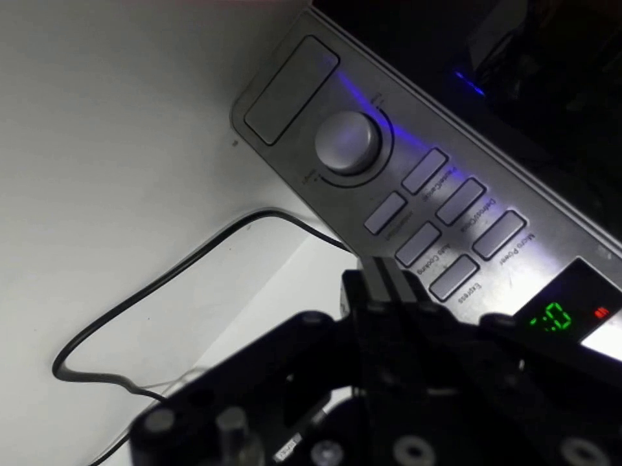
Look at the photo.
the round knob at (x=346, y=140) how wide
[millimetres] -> Approximately 32 mm.
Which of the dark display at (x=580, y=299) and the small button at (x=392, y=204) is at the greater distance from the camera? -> My answer is the small button.
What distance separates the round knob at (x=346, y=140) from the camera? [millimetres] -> Somewhere near 218 mm.
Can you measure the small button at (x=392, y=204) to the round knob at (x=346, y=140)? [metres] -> It's about 0.039 m.
